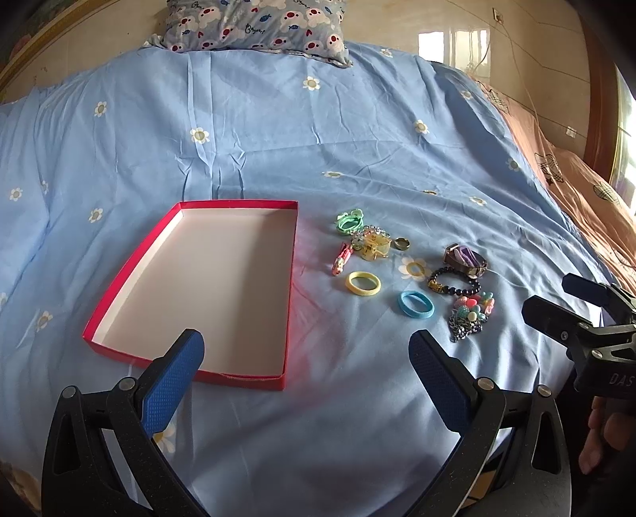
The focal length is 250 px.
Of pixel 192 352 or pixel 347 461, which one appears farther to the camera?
pixel 347 461

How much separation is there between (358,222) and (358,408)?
0.885ft

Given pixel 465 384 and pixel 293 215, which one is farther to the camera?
pixel 293 215

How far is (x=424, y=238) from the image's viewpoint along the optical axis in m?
0.334

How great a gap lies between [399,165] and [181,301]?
0.550 meters

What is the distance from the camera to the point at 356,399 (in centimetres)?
16.3

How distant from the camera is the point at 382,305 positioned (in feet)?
0.769

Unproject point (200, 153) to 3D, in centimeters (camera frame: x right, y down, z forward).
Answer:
(-24.2, -24.5, 48.2)

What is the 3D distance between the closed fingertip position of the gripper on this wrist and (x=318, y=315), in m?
0.107

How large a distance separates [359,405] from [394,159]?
56.5cm

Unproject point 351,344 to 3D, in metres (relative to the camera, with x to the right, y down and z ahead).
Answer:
(0.039, 0.072, 0.204)

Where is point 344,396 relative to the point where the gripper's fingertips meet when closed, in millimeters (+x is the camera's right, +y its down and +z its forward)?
(30, 69, 36)

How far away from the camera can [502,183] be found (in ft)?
1.693

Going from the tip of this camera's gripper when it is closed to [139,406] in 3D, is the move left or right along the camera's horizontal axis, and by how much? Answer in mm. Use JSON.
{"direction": "left", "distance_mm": 51}

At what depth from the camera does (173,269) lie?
28.6 centimetres

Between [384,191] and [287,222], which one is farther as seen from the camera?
[384,191]

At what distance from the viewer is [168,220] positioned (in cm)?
34.7

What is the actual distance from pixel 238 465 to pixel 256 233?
11.62 inches

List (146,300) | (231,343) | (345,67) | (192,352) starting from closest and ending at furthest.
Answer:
(192,352) < (231,343) < (146,300) < (345,67)

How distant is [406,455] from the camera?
0.398 feet

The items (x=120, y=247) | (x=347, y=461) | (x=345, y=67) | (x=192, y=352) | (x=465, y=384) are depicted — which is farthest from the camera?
(x=345, y=67)

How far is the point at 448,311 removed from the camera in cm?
22.0

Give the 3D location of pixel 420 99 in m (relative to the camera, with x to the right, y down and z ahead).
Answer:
(0.350, -0.499, 0.574)

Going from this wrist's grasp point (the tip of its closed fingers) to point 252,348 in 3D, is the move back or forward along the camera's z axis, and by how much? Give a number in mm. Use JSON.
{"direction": "forward", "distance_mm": 76}

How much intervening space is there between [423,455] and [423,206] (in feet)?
1.276

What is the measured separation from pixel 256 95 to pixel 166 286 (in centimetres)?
51.3

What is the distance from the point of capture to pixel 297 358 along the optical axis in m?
0.200
